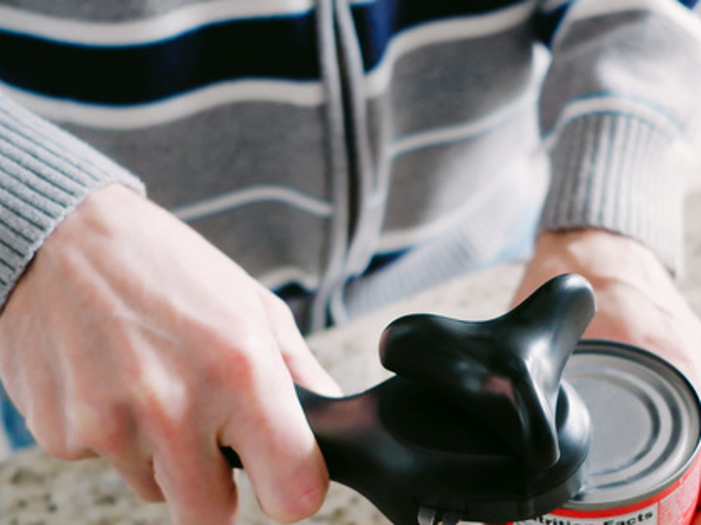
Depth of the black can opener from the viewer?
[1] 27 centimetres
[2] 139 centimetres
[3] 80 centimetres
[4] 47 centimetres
4
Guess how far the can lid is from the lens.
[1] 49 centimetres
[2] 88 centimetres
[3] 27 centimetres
1
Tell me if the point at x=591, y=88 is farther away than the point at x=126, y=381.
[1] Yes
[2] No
1
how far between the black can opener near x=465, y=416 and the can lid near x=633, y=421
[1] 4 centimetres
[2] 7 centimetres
2
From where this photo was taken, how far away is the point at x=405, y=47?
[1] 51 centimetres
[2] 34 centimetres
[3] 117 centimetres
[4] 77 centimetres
4
